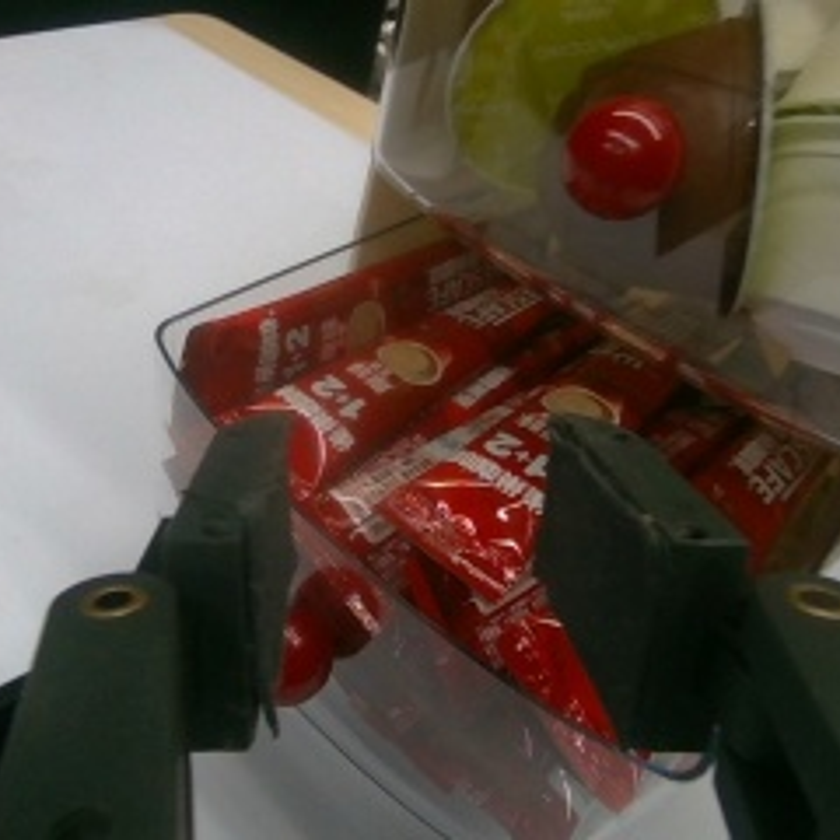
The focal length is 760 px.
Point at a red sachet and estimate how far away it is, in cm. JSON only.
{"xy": [260, 344], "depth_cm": 16.7}
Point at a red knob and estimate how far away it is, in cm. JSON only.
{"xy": [624, 141], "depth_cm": 10.9}
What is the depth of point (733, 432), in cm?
17.7
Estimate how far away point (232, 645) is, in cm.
7.3
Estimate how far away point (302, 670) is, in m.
0.119
